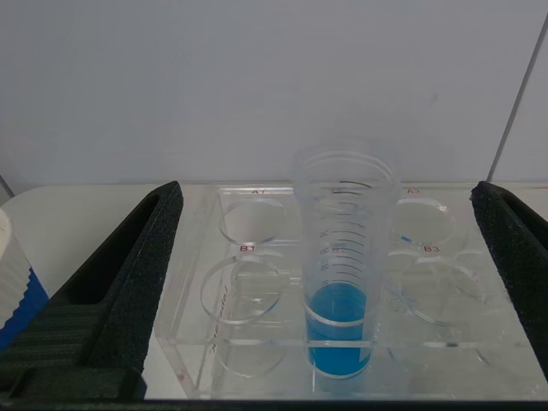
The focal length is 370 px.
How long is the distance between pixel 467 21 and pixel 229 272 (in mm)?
216

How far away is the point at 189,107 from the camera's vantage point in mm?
269

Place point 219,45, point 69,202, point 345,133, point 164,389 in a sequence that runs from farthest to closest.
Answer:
1. point 69,202
2. point 345,133
3. point 219,45
4. point 164,389

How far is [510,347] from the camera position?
0.597 feet

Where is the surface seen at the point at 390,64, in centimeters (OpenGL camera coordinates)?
(7.6, 9.3, -23.6)

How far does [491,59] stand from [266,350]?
22.7cm

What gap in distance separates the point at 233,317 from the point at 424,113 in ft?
0.623

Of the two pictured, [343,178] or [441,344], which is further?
[343,178]

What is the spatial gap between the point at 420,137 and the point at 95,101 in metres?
0.241

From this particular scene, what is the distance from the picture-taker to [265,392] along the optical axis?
0.182m

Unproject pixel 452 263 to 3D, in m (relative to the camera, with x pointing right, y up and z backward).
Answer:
(0.115, -0.037, -0.228)

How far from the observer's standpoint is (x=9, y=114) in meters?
0.286

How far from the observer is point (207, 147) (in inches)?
11.50

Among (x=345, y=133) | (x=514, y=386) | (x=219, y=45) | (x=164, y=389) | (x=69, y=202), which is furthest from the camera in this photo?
(x=69, y=202)

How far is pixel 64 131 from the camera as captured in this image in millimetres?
293

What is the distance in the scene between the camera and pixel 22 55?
254 mm

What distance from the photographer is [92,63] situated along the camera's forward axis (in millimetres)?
253

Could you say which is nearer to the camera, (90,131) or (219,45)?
(219,45)

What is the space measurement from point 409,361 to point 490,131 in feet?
0.595

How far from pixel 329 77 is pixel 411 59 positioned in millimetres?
55

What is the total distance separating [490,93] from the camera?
24.3 cm

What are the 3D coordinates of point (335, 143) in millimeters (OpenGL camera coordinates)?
(48, 47, -279)
